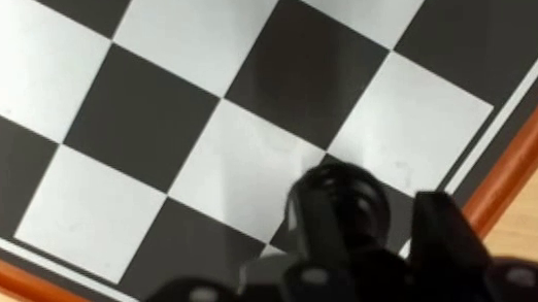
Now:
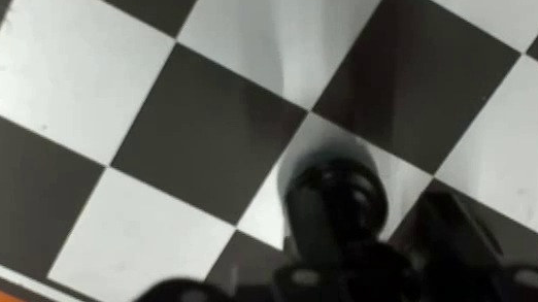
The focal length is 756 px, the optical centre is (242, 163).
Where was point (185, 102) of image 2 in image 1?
[124, 92]
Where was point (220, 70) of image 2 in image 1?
[149, 65]
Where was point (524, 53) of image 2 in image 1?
[391, 49]
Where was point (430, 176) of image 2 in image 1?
[323, 152]
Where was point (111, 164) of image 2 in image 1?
[63, 142]
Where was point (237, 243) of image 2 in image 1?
[171, 209]
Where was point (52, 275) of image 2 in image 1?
[18, 235]
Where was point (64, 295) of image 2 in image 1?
[29, 252]
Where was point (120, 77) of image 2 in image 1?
[68, 71]
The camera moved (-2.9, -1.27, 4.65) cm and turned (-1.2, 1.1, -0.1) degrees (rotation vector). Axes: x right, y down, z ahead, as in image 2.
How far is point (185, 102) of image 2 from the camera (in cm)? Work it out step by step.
In image 1: (124, 92)
Lens distortion: small
Corrected for the turn = (124, 92) rotated by (1.2, -1.1, 0.1) degrees = (109, 76)
Disparity in x = 109 - 185 = -76 px
Pixels from centre = 109 - 242 = -133 px
Depth = (focal length * move right - pixels from centre * move ahead) / disparity = (756 * (-2.9) - (-133) * 4.65) / (-76) = (-2192.4 - (-618.45)) / (-76) = -1573.95 / (-76) = 20.7 cm
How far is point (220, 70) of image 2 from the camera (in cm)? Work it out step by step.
In image 1: (149, 65)
Lens distortion: small
Corrected for the turn = (149, 65) rotated by (1.2, -1.1, 0.1) degrees = (134, 48)
Disparity in x = 134 - 220 = -86 px
Pixels from centre = 134 - 242 = -108 px
Depth = (focal length * move right - pixels from centre * move ahead) / disparity = (756 * (-2.9) - (-108) * 4.65) / (-86) = (-2192.4 - (-502.2)) / (-86) = -1690.2 / (-86) = 19.7 cm
